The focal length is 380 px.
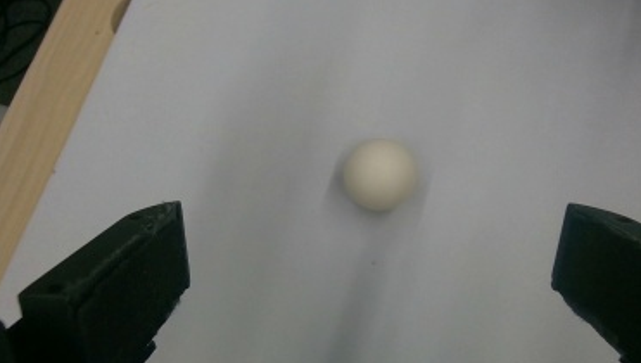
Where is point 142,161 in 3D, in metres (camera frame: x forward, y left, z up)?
(0.275, 0.128, 0.014)

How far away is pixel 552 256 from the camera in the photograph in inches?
8.00

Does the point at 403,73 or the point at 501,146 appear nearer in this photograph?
the point at 501,146

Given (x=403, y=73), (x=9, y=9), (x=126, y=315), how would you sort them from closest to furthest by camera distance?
(x=126, y=315) < (x=403, y=73) < (x=9, y=9)

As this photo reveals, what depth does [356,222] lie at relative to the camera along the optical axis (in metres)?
0.231

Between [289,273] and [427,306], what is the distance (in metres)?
0.085

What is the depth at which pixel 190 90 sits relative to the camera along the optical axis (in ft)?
0.923

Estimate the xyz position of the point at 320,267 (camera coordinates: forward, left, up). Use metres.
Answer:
(0.229, 0.000, -0.052)

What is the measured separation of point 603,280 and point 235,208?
8.33 inches

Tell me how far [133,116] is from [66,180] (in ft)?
0.225

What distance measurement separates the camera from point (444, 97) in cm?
23.9

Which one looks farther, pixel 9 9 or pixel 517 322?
pixel 9 9

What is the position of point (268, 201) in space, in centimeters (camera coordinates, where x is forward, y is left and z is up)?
(24.7, 3.4, -1.3)

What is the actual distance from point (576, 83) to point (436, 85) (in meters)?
0.084

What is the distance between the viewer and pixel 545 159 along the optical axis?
0.710 ft

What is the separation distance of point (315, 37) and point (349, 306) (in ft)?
0.608

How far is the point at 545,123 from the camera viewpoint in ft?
0.727

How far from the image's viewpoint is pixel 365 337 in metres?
0.214

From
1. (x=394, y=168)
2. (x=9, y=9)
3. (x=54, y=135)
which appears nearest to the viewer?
(x=394, y=168)

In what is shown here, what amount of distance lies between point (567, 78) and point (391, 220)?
0.140 m

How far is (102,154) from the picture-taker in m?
0.284

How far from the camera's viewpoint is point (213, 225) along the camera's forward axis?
25.1 cm

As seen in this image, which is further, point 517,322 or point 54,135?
point 54,135
